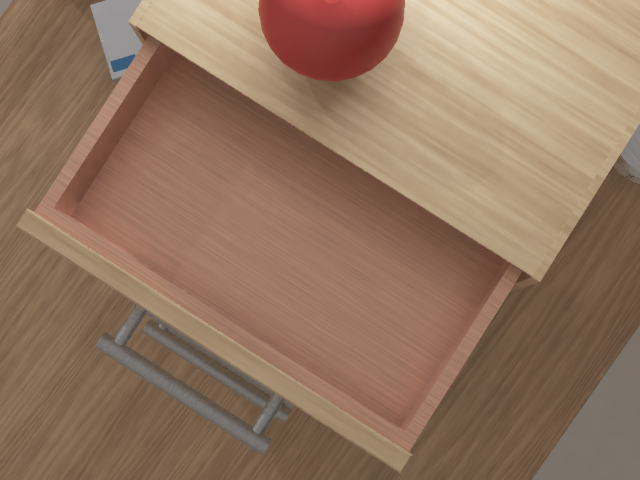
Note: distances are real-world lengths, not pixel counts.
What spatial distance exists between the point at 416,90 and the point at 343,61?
6.9 cm

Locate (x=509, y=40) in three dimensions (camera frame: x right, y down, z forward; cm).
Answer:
(10.5, -11.1, 89.9)

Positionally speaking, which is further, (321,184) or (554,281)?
(554,281)

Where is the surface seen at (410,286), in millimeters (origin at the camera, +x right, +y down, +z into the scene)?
(54, 28, 969)

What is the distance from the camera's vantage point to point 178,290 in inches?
35.89

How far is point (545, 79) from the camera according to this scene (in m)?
0.897

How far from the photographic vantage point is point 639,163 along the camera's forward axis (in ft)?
4.186

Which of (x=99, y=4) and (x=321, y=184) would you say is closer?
(x=321, y=184)

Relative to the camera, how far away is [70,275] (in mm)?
1310

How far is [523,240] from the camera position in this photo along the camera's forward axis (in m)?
0.891

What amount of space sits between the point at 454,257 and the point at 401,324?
5.1 cm

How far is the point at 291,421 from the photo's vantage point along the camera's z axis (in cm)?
130.0

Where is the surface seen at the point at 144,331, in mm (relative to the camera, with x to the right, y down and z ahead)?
(-118, 62, 1094)

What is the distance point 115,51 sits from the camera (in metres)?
1.271

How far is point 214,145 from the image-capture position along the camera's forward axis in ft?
3.202

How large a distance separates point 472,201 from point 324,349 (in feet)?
0.460

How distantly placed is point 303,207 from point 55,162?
0.402 meters

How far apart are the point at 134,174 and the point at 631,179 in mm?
485

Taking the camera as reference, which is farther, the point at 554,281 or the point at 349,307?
the point at 554,281

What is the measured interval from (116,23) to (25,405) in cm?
31.4

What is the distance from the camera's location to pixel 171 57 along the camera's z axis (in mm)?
974
